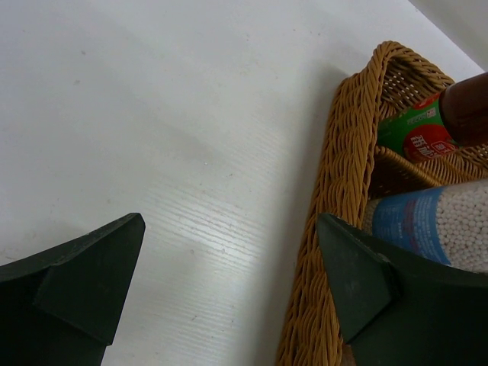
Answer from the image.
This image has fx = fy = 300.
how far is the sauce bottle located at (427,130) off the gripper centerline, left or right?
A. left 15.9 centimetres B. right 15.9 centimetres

B

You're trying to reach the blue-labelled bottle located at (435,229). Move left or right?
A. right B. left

A

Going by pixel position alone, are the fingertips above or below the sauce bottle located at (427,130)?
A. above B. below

B

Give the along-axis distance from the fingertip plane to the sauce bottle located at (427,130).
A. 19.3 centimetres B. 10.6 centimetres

B

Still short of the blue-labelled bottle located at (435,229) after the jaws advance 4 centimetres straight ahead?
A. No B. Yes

A

